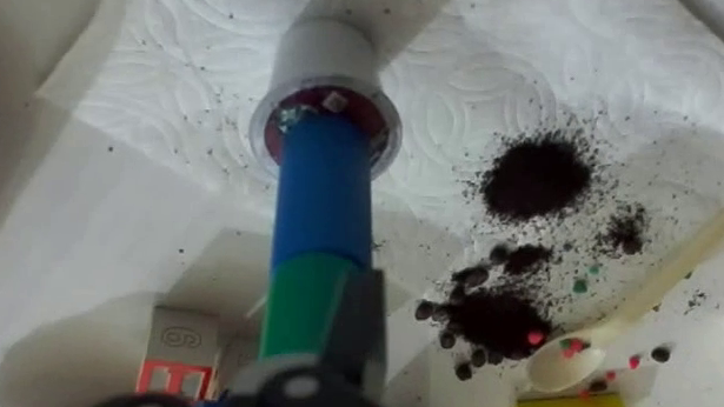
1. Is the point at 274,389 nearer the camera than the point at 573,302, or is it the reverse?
That would be the point at 274,389.
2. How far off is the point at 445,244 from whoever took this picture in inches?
Looks like 15 inches.
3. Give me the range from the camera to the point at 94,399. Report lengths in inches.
Around 18 inches.
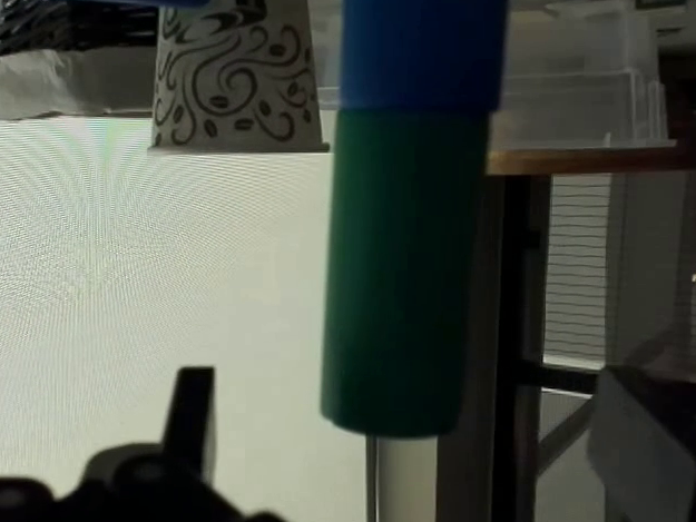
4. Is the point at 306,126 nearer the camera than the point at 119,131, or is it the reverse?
That would be the point at 306,126.
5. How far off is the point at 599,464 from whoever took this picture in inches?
Looks like 7 inches.
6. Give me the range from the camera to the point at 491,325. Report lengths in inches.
Around 56 inches.
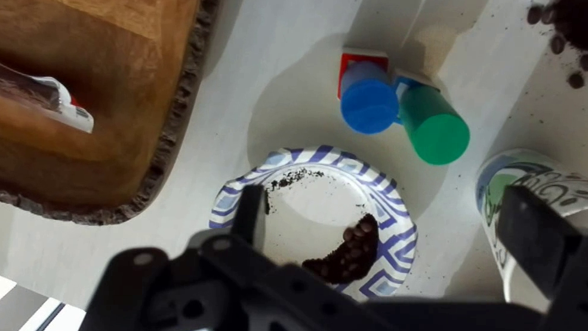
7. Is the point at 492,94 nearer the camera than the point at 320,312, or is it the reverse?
That would be the point at 320,312.
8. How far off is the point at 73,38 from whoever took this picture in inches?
Looks like 12 inches.
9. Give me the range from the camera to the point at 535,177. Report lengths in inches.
Around 10 inches.
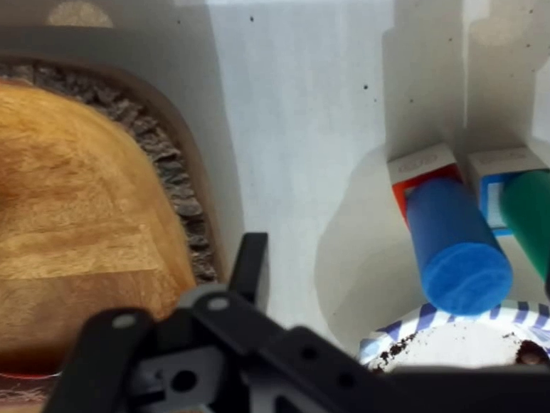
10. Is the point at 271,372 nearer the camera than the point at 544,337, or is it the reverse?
That would be the point at 271,372.
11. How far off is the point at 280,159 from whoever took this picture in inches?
Looks like 10 inches.
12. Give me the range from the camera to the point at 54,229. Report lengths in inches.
Around 11 inches.
